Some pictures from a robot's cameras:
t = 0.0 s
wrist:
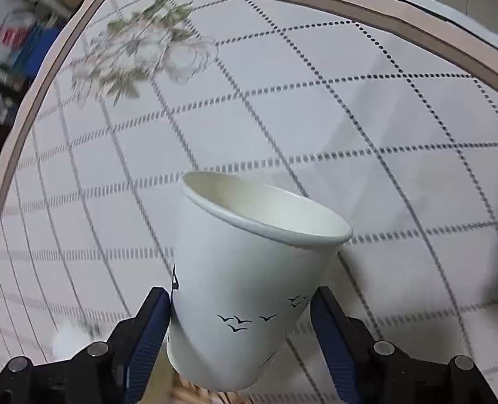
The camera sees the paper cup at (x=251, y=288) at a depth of 8.5 cm.
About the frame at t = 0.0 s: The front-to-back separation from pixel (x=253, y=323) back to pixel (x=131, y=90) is 14.9 cm.
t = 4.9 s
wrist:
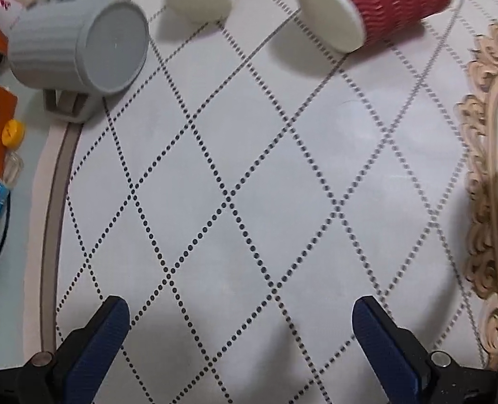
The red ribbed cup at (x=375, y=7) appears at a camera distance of 14.2 cm.
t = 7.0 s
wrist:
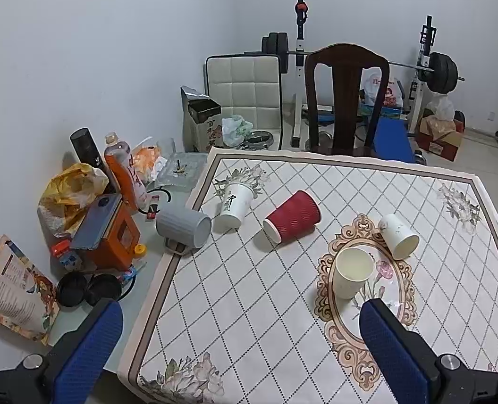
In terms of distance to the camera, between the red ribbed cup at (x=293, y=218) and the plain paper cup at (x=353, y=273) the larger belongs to the red ribbed cup.
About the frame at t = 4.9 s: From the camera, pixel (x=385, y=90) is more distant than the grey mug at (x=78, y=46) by 4.0 cm.
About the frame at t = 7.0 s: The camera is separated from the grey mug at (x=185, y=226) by 59.5 cm.
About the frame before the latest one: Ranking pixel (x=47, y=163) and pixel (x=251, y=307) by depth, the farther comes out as pixel (x=47, y=163).
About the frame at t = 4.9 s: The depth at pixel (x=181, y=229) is 18.1 cm.
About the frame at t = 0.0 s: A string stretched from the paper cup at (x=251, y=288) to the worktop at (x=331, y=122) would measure 14.2 cm.
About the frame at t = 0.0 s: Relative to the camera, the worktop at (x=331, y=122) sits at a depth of 18.8 cm.
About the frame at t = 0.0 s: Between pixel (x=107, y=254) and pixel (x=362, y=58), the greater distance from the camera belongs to pixel (x=107, y=254).
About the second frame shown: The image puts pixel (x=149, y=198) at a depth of 18.8 cm.
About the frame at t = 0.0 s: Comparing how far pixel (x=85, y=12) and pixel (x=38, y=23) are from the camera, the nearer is pixel (x=85, y=12).
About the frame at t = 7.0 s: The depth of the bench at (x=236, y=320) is 50.8 cm.
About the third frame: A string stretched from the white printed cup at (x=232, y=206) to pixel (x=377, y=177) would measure 43.2 cm.
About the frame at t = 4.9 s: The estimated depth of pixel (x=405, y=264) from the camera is 16.0 cm.
